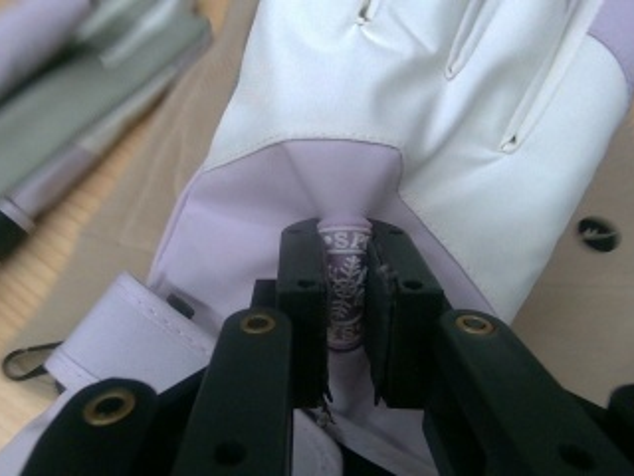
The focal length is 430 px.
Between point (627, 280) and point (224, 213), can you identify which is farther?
point (627, 280)

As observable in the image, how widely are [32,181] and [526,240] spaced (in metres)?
0.185

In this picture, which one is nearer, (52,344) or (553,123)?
(553,123)

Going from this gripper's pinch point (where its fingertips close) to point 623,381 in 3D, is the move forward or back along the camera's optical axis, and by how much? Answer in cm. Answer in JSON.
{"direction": "forward", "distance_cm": 3.9}

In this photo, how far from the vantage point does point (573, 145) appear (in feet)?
0.382

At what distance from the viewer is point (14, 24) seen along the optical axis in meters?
0.181

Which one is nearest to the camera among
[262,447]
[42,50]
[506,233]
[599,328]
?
[262,447]

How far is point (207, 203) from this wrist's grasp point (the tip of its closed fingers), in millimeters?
38

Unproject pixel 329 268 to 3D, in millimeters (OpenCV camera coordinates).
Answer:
(3, 7, 95)

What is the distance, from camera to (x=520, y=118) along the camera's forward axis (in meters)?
0.120

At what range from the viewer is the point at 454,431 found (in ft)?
0.228

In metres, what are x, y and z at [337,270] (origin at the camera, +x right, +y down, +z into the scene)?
(0.004, 0.007, 0.095)

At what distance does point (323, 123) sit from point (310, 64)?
0.052ft

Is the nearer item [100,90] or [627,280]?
[627,280]

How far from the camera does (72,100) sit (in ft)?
0.638

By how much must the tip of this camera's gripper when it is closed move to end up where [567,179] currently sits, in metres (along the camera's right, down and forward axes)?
(0.061, -0.021, 0.001)

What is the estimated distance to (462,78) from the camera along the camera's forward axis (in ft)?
0.378

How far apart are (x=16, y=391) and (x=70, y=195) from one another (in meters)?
0.089

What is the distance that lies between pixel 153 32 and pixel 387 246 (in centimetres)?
20.1

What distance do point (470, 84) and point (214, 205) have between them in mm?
75

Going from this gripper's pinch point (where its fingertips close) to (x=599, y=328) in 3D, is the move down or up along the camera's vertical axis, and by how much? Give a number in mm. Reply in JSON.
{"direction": "down", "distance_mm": 27}

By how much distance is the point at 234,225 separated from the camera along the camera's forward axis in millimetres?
113

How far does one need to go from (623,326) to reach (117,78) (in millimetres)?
240

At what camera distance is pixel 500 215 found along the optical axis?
108 mm

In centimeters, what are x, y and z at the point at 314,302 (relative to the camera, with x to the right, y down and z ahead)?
(-0.1, 1.1, 7.6)

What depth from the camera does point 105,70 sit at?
20.7 cm

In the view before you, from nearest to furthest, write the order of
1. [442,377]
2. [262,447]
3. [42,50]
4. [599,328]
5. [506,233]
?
[262,447] < [442,377] < [506,233] < [599,328] < [42,50]
